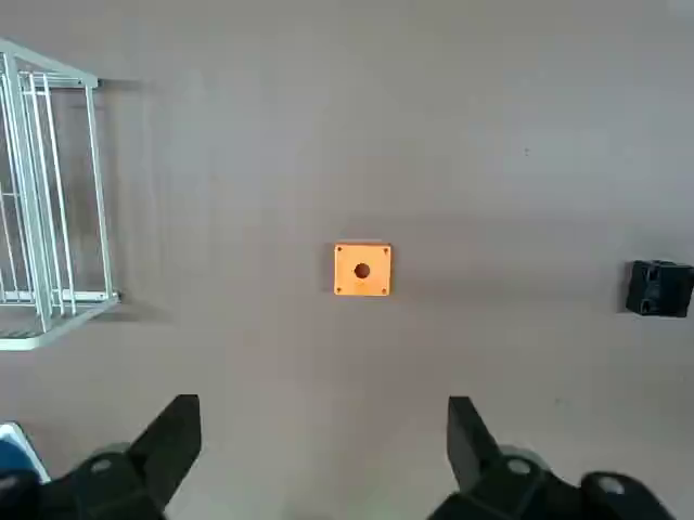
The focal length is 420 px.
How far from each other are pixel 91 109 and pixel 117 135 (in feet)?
0.147

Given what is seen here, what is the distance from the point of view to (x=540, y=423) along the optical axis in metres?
0.675

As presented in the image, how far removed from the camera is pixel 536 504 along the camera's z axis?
85 millimetres

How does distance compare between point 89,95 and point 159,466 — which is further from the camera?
point 89,95

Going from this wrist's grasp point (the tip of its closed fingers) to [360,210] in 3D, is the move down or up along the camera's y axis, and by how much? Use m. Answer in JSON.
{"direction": "up", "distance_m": 0.130}

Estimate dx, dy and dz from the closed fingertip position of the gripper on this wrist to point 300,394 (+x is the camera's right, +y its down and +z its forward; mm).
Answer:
(-67, 152, 504)

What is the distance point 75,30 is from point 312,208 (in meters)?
0.388

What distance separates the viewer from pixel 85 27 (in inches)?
21.63

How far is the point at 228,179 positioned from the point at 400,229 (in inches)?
10.01

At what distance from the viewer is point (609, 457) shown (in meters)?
0.690

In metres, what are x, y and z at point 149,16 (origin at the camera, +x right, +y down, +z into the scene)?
(-0.262, -0.328, 0.547)

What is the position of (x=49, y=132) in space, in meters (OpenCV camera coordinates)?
(-0.412, -0.184, 0.574)

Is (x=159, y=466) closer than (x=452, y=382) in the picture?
Yes

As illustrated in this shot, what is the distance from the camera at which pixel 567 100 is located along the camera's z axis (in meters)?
0.575

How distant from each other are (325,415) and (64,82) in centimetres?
60.2

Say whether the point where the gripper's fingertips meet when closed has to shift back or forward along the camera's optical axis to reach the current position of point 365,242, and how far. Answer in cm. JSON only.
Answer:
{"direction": "forward", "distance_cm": 45.4}

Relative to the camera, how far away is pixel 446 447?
0.681 meters

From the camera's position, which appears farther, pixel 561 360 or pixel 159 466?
pixel 561 360

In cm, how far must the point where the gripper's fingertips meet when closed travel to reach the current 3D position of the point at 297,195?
47.0

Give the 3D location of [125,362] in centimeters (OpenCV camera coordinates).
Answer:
(-34.5, 14.9, 64.5)

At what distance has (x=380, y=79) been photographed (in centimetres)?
56.7

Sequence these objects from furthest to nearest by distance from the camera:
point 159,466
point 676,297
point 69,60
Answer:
point 676,297
point 69,60
point 159,466

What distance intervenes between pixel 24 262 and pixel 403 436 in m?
0.633

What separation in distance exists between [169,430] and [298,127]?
51.9 centimetres

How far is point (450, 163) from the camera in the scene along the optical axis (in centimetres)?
59.0

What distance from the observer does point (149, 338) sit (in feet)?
2.094

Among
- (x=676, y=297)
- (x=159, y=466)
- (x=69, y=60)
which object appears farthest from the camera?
(x=676, y=297)
